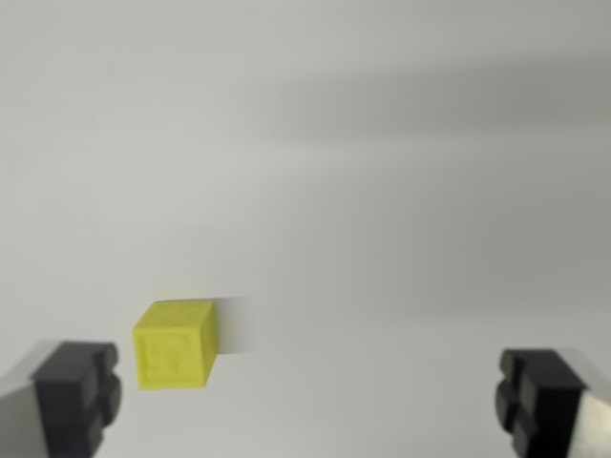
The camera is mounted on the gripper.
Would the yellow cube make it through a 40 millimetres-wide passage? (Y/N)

N

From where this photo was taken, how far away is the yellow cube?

392 millimetres

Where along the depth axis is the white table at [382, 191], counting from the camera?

412 millimetres

